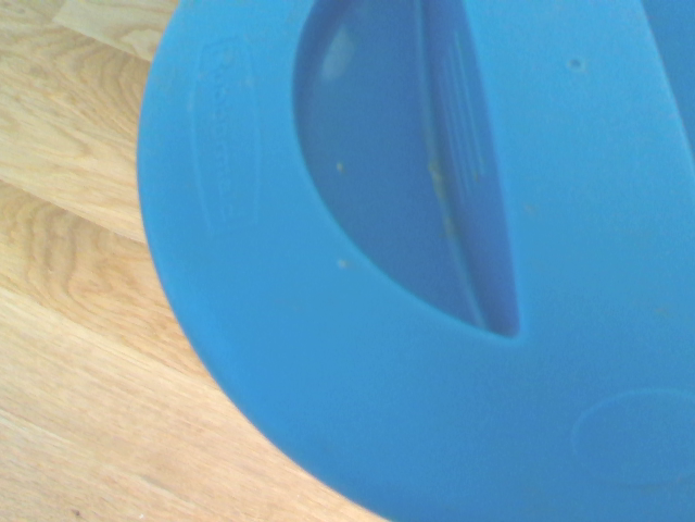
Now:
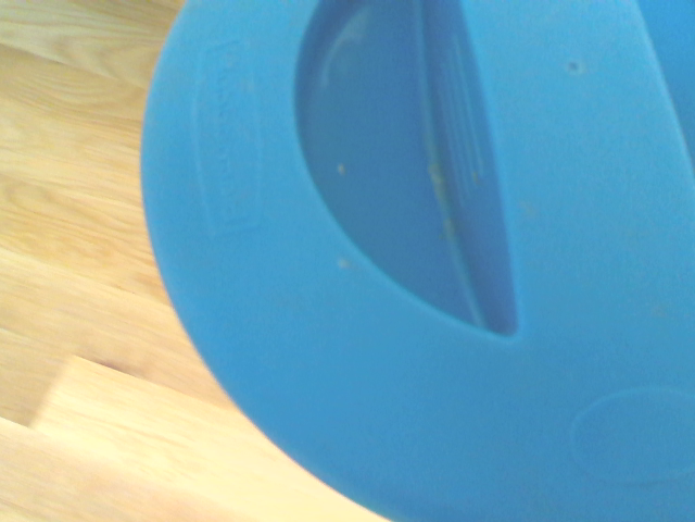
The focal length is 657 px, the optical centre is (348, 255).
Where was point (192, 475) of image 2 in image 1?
out of view
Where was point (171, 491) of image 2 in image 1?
out of view
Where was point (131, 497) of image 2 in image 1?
out of view
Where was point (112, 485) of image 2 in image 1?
out of view
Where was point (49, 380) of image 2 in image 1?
out of view
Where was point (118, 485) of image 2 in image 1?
out of view
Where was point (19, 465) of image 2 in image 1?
out of view
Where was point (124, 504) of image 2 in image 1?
out of view
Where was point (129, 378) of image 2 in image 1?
out of view
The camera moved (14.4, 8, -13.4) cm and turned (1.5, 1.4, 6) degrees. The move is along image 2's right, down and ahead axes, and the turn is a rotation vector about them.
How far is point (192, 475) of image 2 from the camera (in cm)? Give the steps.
Same point in image 1: out of view, so can't triangulate
Depth by eye ≈ 40.4 cm
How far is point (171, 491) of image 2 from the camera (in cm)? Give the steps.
Same point in image 1: out of view, so can't triangulate
Depth by eye ≈ 40.0 cm
